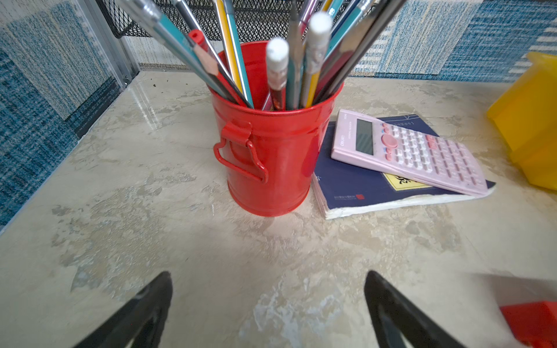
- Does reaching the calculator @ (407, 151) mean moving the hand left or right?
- Right, that's it.
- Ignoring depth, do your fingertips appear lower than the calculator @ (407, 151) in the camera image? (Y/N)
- Y.
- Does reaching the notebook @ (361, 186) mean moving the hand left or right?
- Right, that's it.
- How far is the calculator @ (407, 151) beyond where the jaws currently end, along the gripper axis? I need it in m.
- Around 0.136 metres forward.
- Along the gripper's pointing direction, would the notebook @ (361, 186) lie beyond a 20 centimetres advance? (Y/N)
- N
